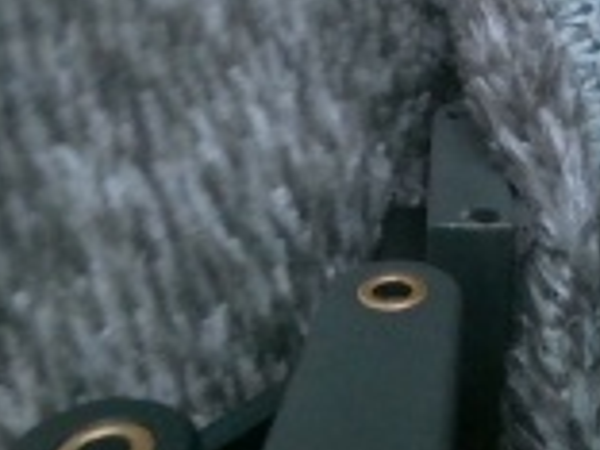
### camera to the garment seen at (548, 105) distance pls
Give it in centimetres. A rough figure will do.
9

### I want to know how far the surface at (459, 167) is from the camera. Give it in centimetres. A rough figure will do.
9

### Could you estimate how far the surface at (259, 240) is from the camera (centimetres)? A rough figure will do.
11

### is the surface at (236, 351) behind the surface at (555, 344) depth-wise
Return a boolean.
true

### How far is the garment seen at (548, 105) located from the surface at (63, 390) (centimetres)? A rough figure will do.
7

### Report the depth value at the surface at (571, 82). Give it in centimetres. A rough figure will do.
9

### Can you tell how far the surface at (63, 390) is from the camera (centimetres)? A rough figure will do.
11

